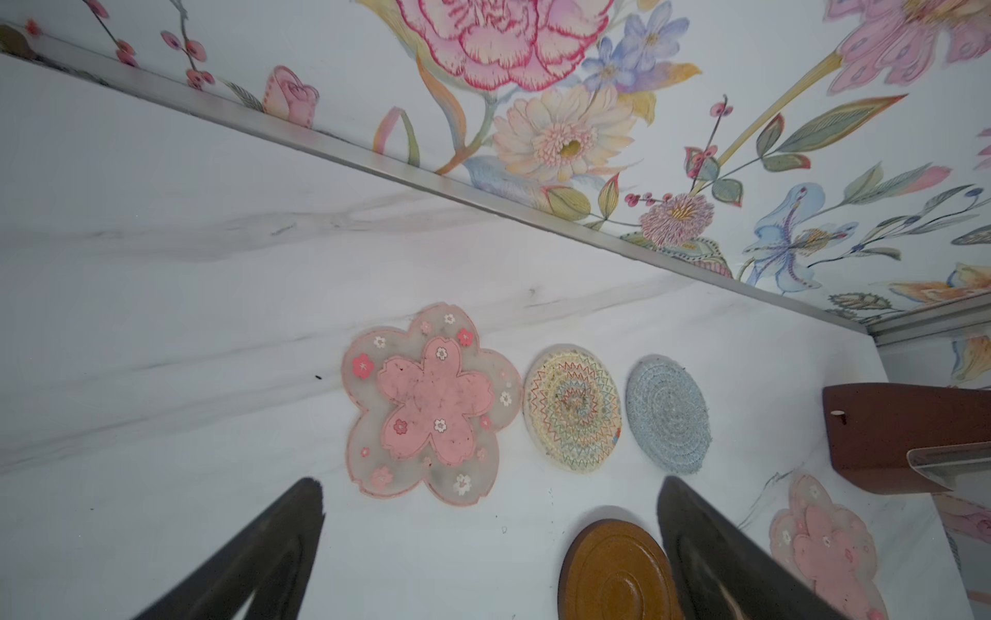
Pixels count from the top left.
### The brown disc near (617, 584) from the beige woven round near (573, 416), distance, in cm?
~12.4 centimeters

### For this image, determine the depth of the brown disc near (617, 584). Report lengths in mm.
~281 millimeters

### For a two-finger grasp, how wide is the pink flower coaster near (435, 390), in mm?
~137 millimeters

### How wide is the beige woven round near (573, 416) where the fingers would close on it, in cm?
~10.4 centimeters

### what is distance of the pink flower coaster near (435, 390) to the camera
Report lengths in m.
~0.293 meters

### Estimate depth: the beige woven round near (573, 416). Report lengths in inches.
~12.7 inches

